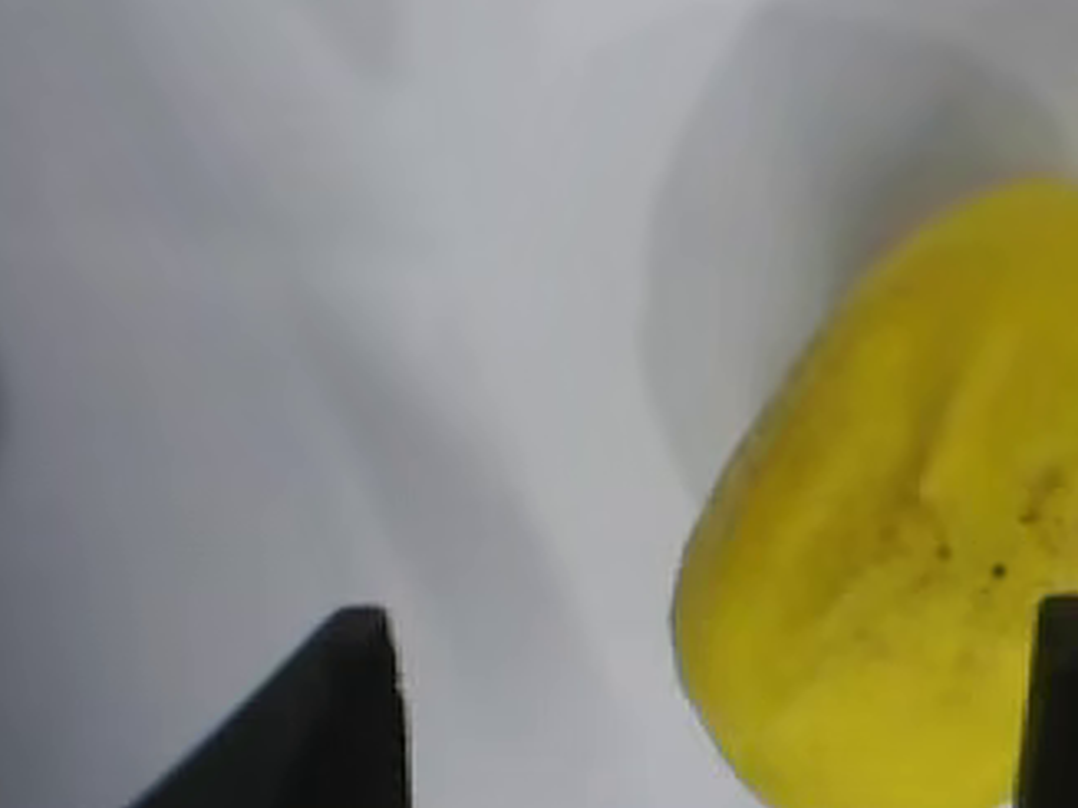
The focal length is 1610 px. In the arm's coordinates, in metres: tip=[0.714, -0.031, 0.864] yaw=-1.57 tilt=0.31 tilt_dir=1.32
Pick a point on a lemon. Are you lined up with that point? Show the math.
Lemon: at (1049, 400)
Spot straight below the gripper: (791, 542)
Offset right in the picture ≈ 0.022 m
Offset up in the picture ≈ 0.015 m
Picture right, in the arm's axes = (cos(yaw), sin(yaw)) = (cos(-1.57), sin(-1.57)) = (0.001, -1.000)
Picture up, in the arm's axes = (-sin(yaw), cos(yaw)) = (1.000, 0.001)
Move = offset right × picture right + offset up × picture up = 0.022 × (0.001, -1.000) + 0.015 × (1.000, 0.001) = (0.015, -0.022) m
Target = tip + move = (0.714, -0.031) + (0.015, -0.022) = (0.729, -0.053) m
Distance to move = √(0.015² + (-0.022)²) = 0.027 m
Lined up (within 0.02 m)? 0.027 ≥ 0.02, so no
